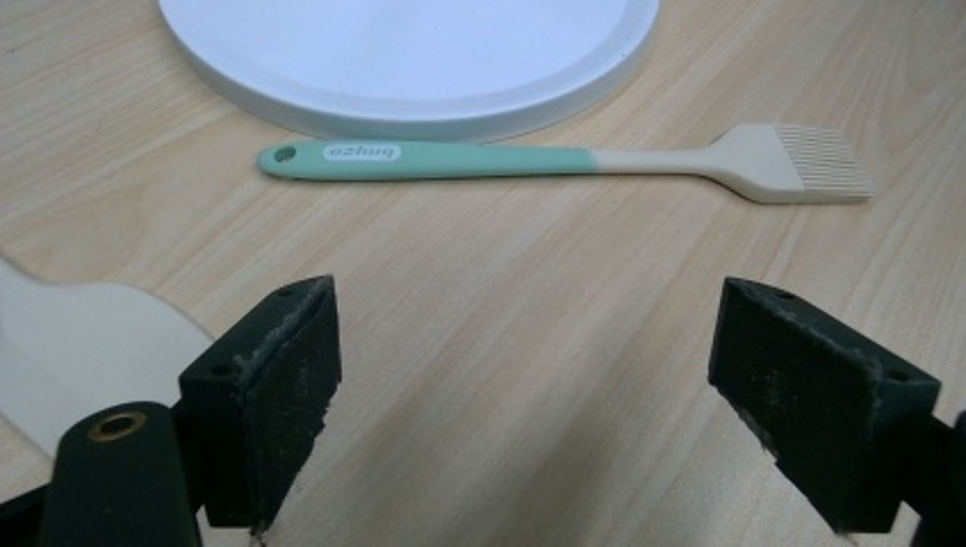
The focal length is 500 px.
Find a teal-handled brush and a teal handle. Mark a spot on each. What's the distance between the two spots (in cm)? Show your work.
Teal-handled brush: at (782, 165), depth ~ 16.5 cm
Teal handle: at (313, 160), depth ~ 15.6 cm
Offset across the image ~ 15.4 cm
Depth offset = 16.5 - 15.6 = 0.9 cm
Total distance = sqrt(offset across the image**2 + depth offset**2) = sqrt(15.4**2 + 0.9**2) = 15.4 cm
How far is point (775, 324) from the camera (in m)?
0.07
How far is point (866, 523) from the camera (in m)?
0.06
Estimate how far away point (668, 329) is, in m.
0.14
